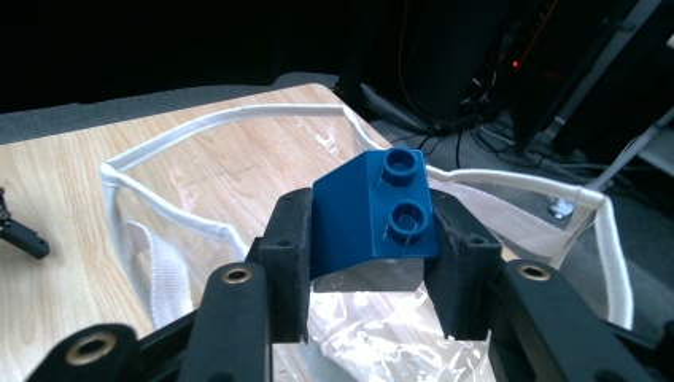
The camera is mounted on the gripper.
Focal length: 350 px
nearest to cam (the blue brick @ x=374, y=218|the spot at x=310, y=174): blue brick @ x=374, y=218
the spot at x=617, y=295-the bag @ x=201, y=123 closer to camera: spot at x=617, y=295
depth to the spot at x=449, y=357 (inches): 12.8
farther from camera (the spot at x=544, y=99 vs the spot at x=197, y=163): spot at x=544, y=99
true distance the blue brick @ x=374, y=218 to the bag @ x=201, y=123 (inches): 9.0
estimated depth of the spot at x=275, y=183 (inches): 17.5
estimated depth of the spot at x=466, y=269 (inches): 2.7
